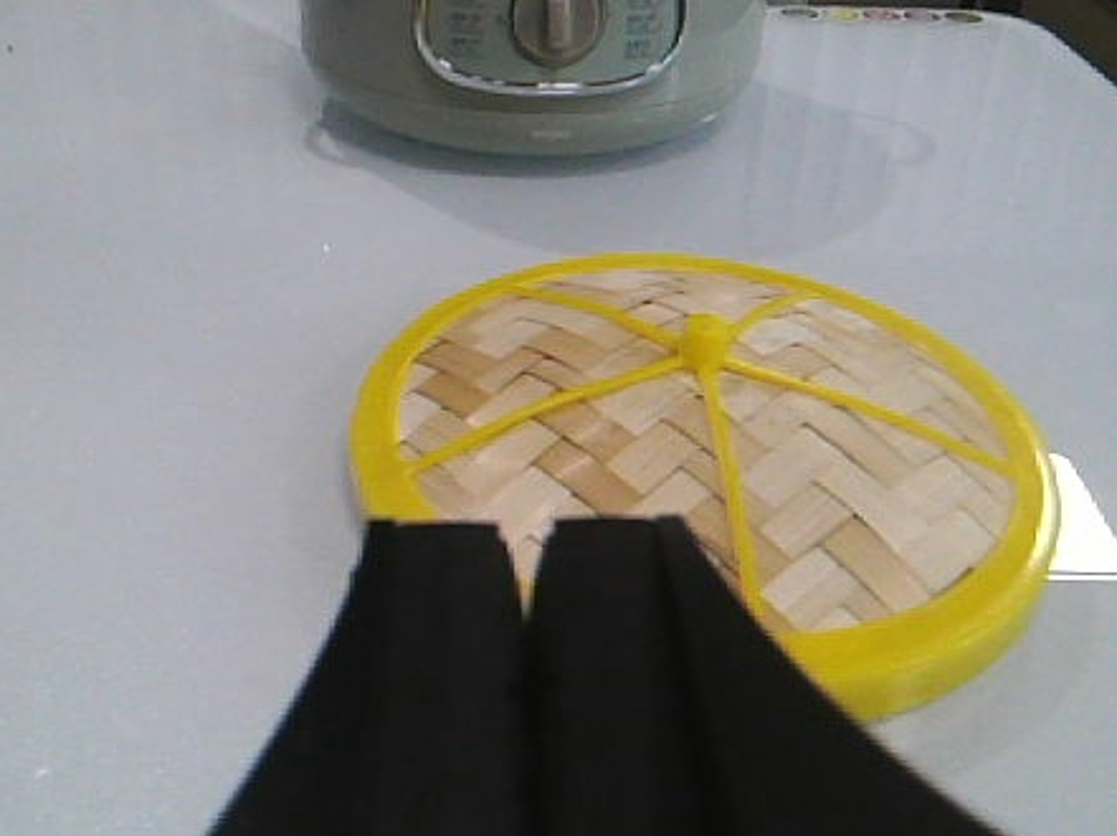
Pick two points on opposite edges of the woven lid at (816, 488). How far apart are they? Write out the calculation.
Real span ≈ 21.5 cm
Edge pixels: (411, 329), (1042, 578)
Apparent span = √((1042 - 411)² + (578 - 329)²) = 678 px
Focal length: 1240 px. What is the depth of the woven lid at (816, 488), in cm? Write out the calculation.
Depth = focal length · real span / apparent span = 1240 · 21.5 / 678 = 39.3 cm
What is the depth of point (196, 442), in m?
0.413
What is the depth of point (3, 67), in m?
0.714
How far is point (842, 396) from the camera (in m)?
0.384
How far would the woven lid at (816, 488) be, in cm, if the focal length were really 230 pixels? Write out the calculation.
Depth = focal length · real span / apparent span = 230 · 21.5 / 678 = 7.3 cm
